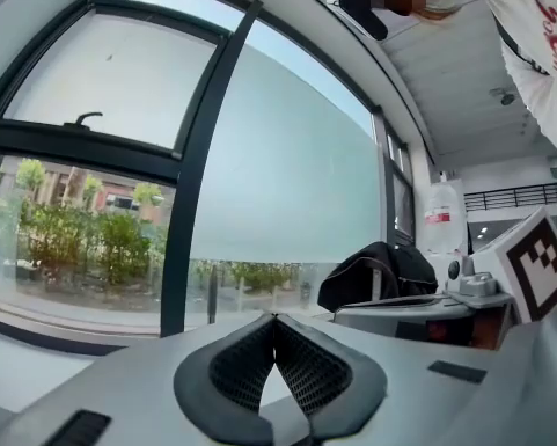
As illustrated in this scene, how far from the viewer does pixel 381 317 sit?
10.4 cm

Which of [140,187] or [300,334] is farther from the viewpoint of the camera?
[140,187]

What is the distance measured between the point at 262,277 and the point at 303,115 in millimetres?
976

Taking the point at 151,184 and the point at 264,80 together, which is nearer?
the point at 151,184

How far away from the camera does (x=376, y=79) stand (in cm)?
133.1

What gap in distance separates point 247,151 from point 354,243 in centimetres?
96.5

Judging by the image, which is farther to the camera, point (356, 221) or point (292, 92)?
point (356, 221)

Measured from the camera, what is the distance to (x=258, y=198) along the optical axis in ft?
2.530

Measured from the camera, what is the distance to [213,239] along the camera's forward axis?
2.100ft

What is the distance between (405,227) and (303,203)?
1801 mm

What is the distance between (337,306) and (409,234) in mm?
2064

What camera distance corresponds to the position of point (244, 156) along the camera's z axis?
2.432 ft

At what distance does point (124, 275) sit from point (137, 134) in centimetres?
47.4

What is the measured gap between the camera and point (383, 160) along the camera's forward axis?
158.5cm

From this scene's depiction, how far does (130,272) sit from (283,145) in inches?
34.43

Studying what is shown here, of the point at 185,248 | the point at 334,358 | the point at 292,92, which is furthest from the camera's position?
the point at 292,92

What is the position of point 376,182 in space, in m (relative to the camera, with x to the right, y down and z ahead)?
(0.932, -0.387, 1.513)

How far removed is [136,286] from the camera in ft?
1.515

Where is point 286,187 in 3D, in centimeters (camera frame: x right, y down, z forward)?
(4.1, -18.2, 86.8)

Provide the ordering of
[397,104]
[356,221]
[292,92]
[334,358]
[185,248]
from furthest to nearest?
[397,104]
[356,221]
[292,92]
[185,248]
[334,358]

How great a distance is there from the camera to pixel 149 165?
467mm

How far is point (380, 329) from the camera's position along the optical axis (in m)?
0.101

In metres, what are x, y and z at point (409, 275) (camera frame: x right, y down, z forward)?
(0.417, 0.163, 0.468)
